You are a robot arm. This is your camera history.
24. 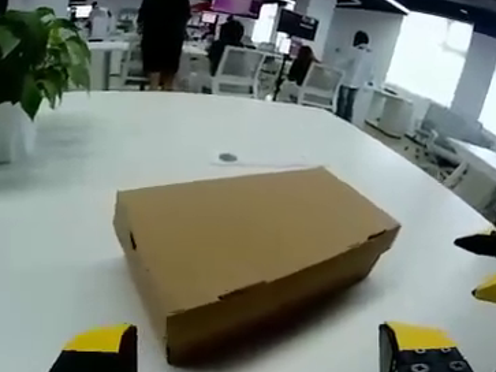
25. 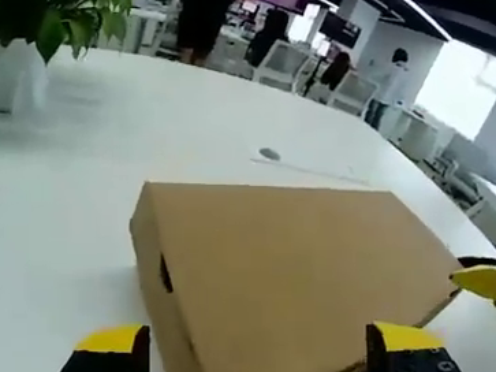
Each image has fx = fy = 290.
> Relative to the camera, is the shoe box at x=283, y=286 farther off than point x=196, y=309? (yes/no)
Yes
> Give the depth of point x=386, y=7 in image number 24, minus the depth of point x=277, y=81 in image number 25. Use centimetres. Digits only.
239
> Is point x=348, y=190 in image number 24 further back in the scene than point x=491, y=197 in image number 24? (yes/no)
No
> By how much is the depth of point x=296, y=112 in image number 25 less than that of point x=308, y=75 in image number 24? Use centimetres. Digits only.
226
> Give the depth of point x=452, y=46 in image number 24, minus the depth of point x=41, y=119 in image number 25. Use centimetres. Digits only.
348
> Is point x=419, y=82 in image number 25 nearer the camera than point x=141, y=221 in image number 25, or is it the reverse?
point x=141, y=221 in image number 25
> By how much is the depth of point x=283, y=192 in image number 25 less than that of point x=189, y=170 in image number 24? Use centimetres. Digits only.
31
